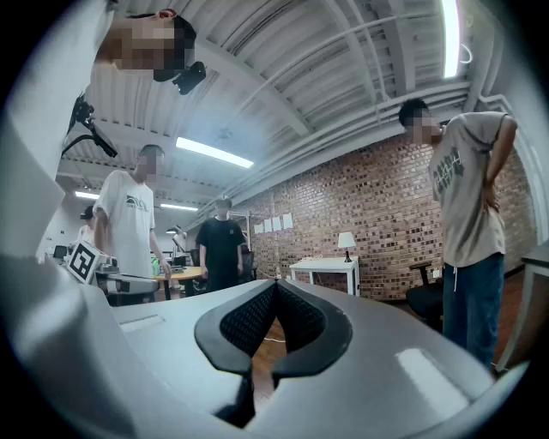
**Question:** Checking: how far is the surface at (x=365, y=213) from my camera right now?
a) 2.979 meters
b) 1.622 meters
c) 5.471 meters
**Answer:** b

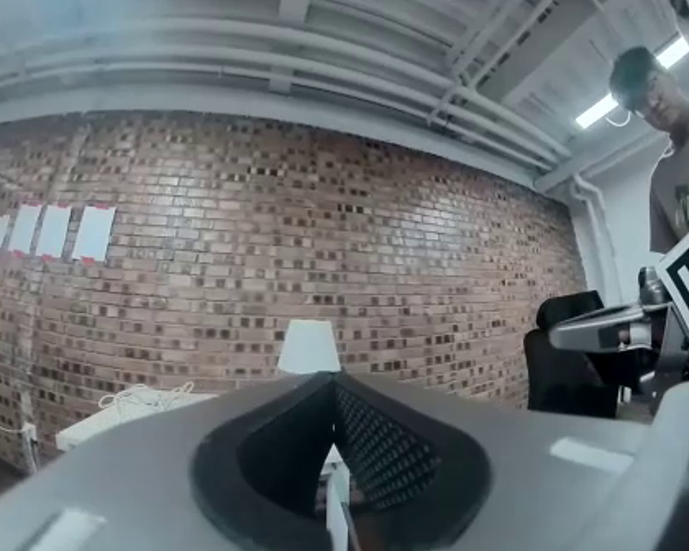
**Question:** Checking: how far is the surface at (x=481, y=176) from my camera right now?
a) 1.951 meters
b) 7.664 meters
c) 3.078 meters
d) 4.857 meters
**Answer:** a

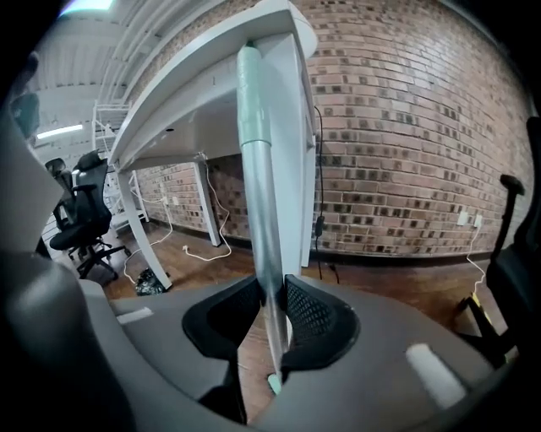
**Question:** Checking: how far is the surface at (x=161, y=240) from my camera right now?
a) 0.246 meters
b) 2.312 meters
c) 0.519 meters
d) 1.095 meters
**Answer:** d

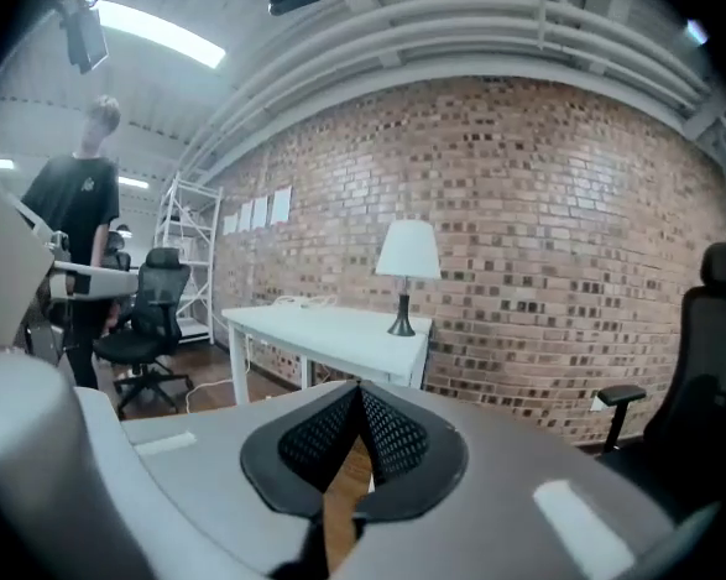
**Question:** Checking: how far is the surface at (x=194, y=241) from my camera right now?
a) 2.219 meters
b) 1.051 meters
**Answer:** a

